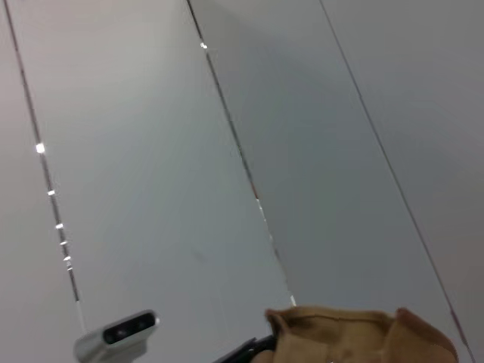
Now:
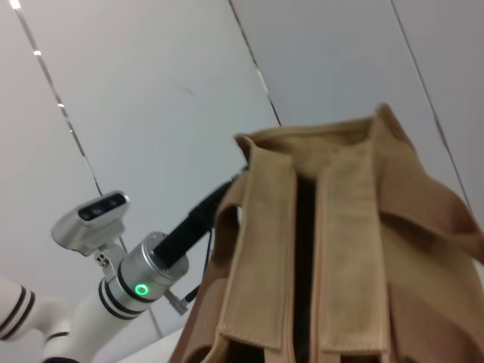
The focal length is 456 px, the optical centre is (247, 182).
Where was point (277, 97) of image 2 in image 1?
[288, 264]
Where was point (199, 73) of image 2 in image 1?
[210, 238]
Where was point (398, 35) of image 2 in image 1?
[408, 223]
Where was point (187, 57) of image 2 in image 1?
[200, 222]
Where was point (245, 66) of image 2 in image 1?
[256, 232]
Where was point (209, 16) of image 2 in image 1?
[225, 184]
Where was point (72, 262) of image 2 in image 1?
out of view
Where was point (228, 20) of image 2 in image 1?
[242, 188]
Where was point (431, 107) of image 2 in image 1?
[448, 300]
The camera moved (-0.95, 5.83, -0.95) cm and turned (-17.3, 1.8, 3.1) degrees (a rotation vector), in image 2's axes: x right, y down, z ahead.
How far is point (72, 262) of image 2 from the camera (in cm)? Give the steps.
Match in image 1: out of view, so can't triangulate
Estimated depth ≈ 81.3 cm
